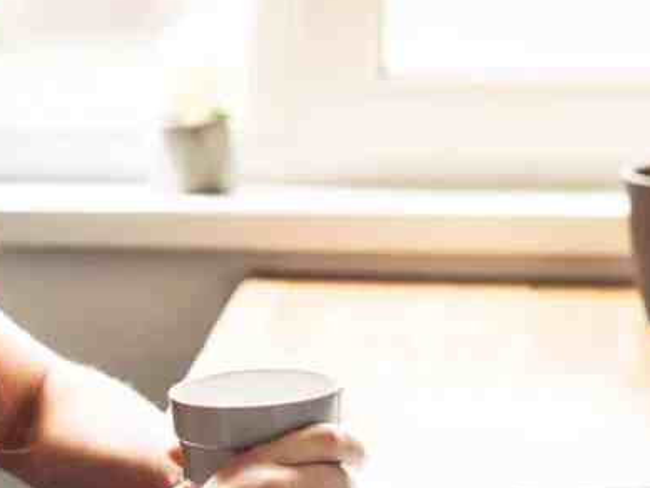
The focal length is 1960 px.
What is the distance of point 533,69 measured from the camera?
212 cm

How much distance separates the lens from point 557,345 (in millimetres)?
1697

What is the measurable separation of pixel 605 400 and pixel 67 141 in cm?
87

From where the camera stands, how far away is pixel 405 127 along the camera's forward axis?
2.13 m

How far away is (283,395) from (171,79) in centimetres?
103

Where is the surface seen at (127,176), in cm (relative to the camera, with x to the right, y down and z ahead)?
(-22, -8, 218)

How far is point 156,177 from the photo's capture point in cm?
207

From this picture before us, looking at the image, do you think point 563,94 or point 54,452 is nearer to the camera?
point 54,452

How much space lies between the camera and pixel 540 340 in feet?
5.62

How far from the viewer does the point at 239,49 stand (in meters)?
2.15

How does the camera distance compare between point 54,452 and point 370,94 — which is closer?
point 54,452

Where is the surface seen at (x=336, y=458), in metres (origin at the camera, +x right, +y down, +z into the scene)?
(0.01, 0.11, 1.02)

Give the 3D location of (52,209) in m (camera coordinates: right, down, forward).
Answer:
(-0.28, -0.03, 1.99)

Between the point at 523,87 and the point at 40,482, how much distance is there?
0.90 m

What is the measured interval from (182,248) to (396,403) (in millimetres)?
549

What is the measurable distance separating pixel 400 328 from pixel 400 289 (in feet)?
0.57

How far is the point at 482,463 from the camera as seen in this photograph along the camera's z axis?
129 centimetres

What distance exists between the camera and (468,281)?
6.46 ft

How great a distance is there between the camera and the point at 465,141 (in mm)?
2128

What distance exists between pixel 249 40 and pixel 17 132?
281 millimetres
